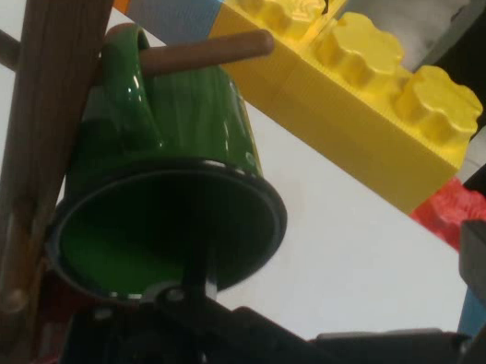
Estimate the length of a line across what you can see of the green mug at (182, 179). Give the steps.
Real size ≈ 8.0 cm
Opposite edges: (74, 149), (285, 209)
Apparent size = √((285 − 74)² + (209 − 149)²) = 219 px
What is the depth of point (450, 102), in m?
0.839
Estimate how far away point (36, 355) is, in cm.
27.4
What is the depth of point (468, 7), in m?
1.197
